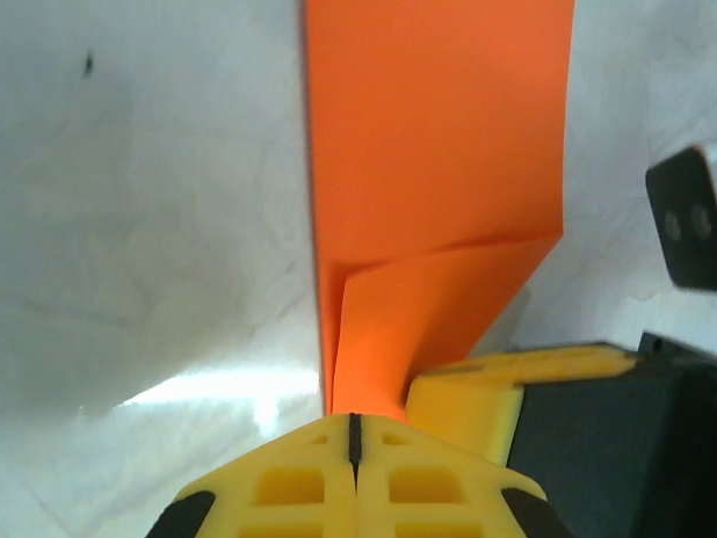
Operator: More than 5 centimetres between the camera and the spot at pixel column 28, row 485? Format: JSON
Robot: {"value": true}
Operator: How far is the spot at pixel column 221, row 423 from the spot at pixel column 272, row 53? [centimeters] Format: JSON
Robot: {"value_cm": 8.8}
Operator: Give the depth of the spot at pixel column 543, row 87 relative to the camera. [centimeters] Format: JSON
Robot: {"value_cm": 14.6}
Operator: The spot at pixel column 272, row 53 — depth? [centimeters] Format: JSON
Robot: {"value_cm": 9.7}
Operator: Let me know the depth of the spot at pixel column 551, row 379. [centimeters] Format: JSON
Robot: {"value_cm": 11.8}
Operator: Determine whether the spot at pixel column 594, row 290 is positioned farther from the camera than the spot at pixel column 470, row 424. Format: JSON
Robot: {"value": true}
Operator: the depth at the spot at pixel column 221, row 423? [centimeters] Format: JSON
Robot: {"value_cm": 11.4}
